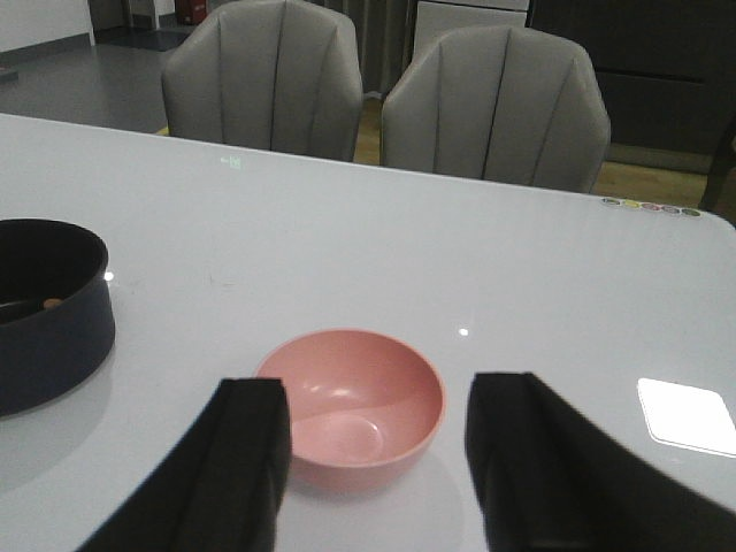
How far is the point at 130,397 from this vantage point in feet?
1.486

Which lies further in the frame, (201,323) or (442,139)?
(442,139)

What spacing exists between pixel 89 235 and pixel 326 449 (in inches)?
10.78

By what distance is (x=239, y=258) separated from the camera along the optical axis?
0.649 m

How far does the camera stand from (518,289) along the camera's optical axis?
2.084 feet

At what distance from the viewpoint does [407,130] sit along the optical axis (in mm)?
1257

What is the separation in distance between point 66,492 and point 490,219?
0.591 metres

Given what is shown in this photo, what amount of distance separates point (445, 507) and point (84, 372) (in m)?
0.298

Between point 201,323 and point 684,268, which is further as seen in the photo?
point 684,268

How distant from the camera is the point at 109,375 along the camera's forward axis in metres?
0.471

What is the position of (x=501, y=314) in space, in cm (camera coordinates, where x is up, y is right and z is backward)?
(-5.4, 14.2, -58.9)

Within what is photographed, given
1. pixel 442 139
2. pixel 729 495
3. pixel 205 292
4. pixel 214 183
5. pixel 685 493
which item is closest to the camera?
pixel 685 493

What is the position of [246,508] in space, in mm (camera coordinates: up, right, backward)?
(-33, -16, -77)

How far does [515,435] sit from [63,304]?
0.398 meters

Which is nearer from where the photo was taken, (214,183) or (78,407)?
(78,407)

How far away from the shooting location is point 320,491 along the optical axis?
15.31 inches

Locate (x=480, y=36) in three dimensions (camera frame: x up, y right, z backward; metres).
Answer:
(0.505, 0.257, -1.270)

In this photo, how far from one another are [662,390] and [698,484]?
0.336 ft

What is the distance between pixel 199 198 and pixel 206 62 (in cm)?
71.0

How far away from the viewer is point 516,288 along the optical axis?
25.00 inches

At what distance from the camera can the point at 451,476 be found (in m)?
0.407

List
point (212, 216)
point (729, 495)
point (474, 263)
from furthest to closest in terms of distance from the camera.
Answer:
point (212, 216) > point (474, 263) > point (729, 495)

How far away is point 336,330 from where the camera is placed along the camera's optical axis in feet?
1.480
